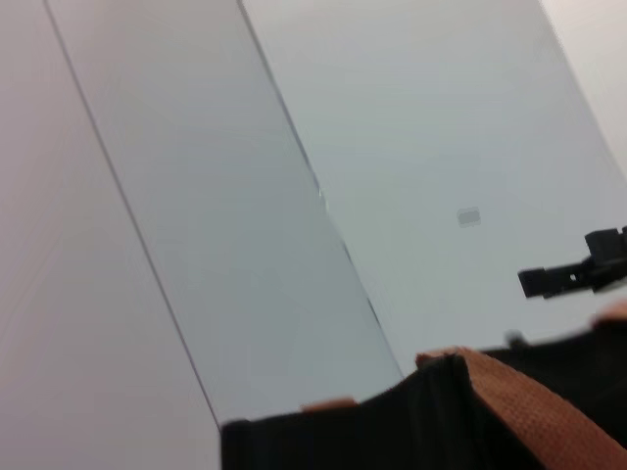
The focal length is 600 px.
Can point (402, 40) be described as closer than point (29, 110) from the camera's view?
No

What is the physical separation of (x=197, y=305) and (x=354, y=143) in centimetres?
39.0

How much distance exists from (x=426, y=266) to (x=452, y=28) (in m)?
0.34

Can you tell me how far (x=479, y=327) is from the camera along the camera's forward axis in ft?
2.86

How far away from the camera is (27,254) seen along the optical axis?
0.50 metres

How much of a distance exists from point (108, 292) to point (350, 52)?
530 mm

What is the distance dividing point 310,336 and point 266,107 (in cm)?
35.3

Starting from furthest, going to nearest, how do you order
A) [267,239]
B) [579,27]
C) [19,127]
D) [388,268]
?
[579,27] → [388,268] → [267,239] → [19,127]

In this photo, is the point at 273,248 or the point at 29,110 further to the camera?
the point at 273,248

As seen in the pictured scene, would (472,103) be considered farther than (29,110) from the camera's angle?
Yes

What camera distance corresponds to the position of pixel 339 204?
92.6 cm

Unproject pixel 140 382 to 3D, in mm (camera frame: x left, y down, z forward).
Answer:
(152, 133, 550)

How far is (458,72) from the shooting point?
2.763 ft

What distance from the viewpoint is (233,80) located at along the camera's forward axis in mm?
850

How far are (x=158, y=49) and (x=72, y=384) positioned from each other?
0.42 metres

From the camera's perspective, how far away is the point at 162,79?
0.72 m

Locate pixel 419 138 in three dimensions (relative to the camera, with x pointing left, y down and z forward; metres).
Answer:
(-0.164, -0.145, 0.870)

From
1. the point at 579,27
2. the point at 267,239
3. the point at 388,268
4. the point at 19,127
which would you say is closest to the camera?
the point at 19,127

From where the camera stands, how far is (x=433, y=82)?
855 mm

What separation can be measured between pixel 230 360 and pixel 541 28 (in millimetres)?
591

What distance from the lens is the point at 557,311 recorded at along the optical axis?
82.9 cm

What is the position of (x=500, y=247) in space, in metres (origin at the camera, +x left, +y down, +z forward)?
(-0.273, 0.013, 0.846)

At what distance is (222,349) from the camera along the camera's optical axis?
65.0 centimetres
